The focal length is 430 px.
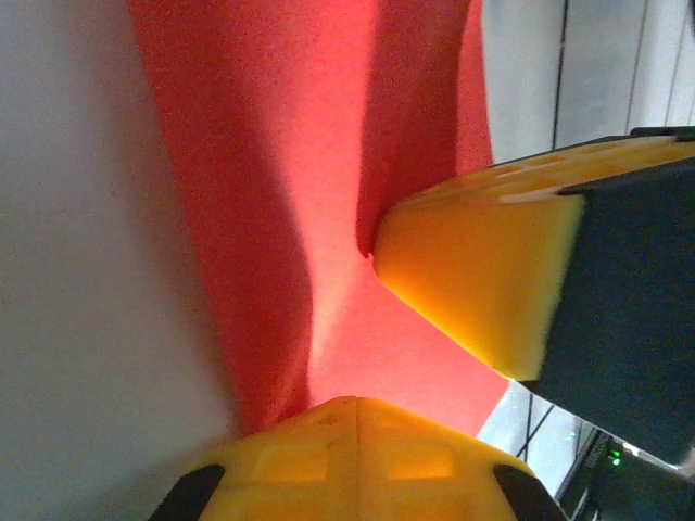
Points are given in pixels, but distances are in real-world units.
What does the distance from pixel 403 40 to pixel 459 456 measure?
7.8 centimetres

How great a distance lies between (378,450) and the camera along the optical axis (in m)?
0.069

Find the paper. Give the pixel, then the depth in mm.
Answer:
(272, 163), 71 mm

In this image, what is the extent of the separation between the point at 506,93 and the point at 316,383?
0.315 ft

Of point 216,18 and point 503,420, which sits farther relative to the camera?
point 503,420

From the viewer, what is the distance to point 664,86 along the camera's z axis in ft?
0.861

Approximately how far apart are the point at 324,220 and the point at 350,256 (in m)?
0.011

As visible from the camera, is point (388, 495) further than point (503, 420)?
No

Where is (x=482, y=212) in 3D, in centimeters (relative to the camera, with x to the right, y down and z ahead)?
(2.4, -0.9, 7.5)

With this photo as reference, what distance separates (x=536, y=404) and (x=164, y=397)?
7.77 inches

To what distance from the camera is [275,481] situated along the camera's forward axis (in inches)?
2.39

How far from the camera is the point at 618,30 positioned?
0.179 meters

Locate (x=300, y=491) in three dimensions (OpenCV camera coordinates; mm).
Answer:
(-6, 32, 59)

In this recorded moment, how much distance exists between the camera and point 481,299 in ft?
0.252

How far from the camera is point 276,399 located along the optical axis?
0.274 feet

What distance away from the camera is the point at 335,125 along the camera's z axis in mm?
79

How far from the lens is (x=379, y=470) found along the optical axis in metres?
0.063
